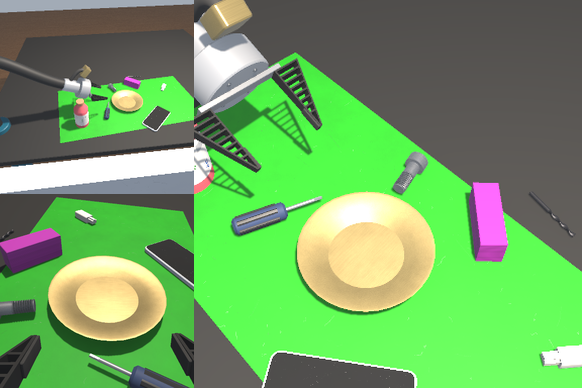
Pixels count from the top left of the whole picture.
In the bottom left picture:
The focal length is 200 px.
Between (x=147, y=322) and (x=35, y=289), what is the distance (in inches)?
6.11

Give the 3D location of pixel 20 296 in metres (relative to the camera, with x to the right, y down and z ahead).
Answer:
(-0.100, 0.008, 0.263)

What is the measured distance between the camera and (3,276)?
11.41 inches

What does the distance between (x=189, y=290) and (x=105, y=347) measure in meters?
0.158

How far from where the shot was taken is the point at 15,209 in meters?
0.446

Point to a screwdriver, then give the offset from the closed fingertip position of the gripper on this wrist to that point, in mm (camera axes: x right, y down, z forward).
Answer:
[142, 376], offset (35, 44, 49)

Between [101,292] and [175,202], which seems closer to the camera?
[101,292]

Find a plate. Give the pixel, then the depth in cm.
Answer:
[107, 298], 26.2 cm

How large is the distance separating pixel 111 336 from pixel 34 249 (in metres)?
0.174

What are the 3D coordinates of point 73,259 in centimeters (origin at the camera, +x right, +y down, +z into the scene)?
(-3.7, -5.1, 32.6)

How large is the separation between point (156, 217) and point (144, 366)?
37.0cm

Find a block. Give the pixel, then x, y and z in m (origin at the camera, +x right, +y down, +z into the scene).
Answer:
[31,249], at (-0.094, -0.059, 0.289)

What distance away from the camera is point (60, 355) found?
0.679 ft

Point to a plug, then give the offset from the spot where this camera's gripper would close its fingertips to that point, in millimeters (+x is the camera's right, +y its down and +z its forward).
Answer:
(85,217), offset (-30, -183, 285)

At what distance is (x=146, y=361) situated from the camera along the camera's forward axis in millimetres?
205

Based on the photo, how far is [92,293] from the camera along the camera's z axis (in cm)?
26.7

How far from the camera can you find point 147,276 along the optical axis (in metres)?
0.279

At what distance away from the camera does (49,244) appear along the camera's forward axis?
0.998ft

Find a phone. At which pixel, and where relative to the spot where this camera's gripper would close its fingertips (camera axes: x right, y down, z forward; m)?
[190, 268], offset (0.143, -0.067, 0.185)

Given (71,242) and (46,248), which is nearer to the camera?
(46,248)

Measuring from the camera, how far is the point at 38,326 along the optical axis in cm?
23.2
